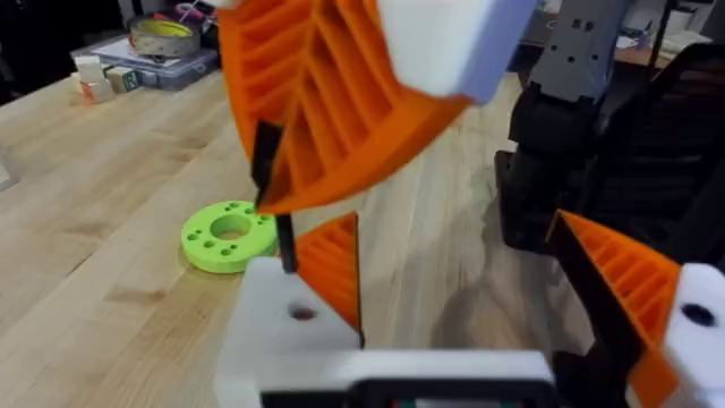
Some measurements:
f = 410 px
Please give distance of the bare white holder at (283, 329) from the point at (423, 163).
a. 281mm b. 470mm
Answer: b. 470mm
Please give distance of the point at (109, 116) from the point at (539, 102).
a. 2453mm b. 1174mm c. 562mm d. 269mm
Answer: c. 562mm
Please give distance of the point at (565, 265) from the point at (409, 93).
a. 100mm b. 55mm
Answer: a. 100mm
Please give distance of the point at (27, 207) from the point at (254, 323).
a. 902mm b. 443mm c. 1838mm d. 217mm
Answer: b. 443mm
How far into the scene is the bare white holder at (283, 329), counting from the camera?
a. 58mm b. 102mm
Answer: b. 102mm
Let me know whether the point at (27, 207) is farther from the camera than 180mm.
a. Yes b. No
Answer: a. Yes
